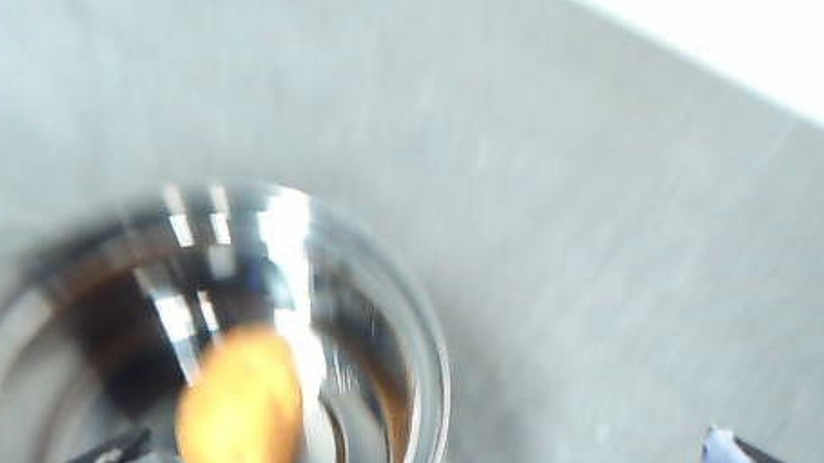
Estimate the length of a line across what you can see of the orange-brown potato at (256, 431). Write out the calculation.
Physical size ~ 7.2 cm
Endpoints: (176, 406), (306, 447)
Size in the image = sqrt((306 - 176)**2 + (447 - 406)**2) = 136 px
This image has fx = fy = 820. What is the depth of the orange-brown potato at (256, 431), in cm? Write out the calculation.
Depth = focal length * physical size / size in the image = 820 * 7.2 / 136 = 43.4 cm
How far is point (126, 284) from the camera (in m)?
0.449
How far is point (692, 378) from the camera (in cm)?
56.5
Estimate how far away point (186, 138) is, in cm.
65.4
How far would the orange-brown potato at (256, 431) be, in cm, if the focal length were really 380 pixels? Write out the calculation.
Depth = focal length * physical size / size in the image = 380 * 7.2 / 136 = 20.1 cm
